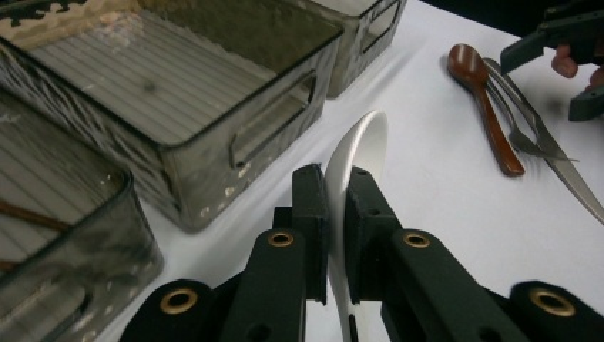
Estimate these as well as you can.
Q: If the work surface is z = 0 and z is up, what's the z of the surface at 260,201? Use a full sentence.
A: Measured up from the work surface, the surface at 260,201 is at 0.000 meters.
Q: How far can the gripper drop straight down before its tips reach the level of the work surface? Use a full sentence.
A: The tool tip's height over the work surface is 0.084 meters.
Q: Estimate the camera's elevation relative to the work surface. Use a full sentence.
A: The lens's height over the work surface is 0.176 meters.
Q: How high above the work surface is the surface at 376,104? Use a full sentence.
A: Measured up from the work surface, the surface at 376,104 is at 0.000 meters.
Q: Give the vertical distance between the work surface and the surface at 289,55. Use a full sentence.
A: Measured up from the work surface, the surface at 289,55 is at 0.032 meters.
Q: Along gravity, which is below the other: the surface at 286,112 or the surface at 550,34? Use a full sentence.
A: Of the surface at 286,112 and the surface at 550,34, the surface at 286,112 is lower.
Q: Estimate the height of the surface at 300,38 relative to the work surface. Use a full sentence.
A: Measured up from the work surface, the surface at 300,38 is at 0.052 meters.
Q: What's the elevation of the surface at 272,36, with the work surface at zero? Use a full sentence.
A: Relative to the work surface, the height of the surface at 272,36 is 0.043 meters.
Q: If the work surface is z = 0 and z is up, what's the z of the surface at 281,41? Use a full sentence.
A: The surface at 281,41 is 0.043 meters above the work surface.
